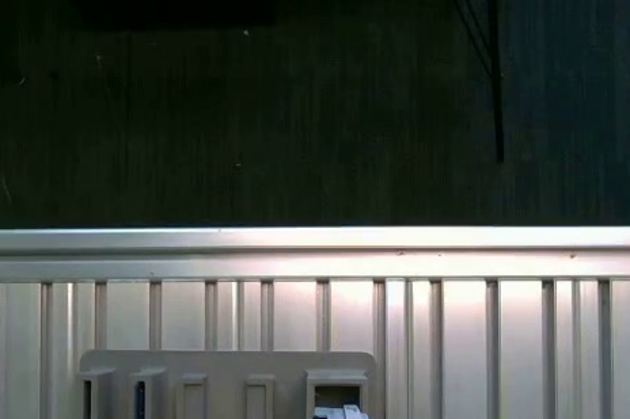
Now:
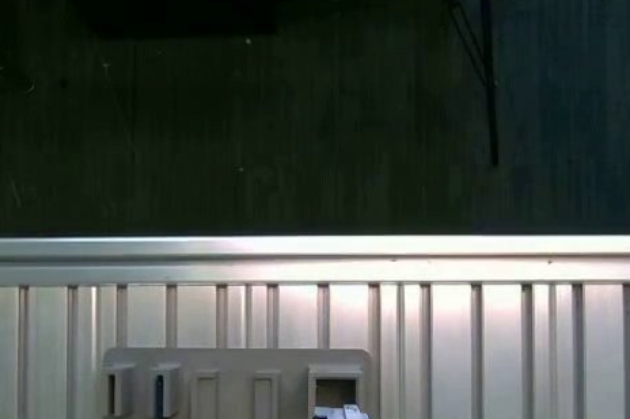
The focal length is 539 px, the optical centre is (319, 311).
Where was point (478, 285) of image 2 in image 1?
[494, 281]
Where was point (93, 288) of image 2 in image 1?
[69, 284]
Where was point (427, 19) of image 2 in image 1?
[430, 10]
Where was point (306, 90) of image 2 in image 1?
[305, 83]
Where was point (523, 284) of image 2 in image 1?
[544, 280]
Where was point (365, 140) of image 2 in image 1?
[367, 134]
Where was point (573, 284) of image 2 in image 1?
[599, 280]
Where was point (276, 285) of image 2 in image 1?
[271, 281]
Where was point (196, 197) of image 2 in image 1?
[191, 193]
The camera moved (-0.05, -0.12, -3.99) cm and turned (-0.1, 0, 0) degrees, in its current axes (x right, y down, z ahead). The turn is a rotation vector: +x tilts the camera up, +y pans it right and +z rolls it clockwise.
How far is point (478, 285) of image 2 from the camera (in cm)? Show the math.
Match in image 1: (494, 281)
Lens distortion: small
With the camera's turn undone = (494, 281) rotated by (0.1, 0, 0) degrees = (494, 280)
Parallax in x = 494 - 478 = 16 px
Pixels from centre = 494 - 319 = 175 px
Depth = (focal length * move right - pixels from centre * move ahead) / parallax = (539 * (-0.05) - 175 * (-3.99)) / 16 = (-26.95 - (-698.25)) / 16 = 671.3 / 16 = 42.0 cm
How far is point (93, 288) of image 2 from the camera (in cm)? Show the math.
Match in image 1: (69, 284)
Lens distortion: small
With the camera's turn undone = (69, 284) rotated by (0.1, 0, 0) degrees = (69, 283)
Parallax in x = 69 - 93 = -24 px
Pixels from centre = 69 - 319 = -250 px
Depth = (focal length * move right - pixels from centre * move ahead) / parallax = (539 * (-0.05) - (-250) * (-3.99)) / (-24) = (-26.95 - 997.5) / (-24) = -1024.45 / (-24) = 42.7 cm
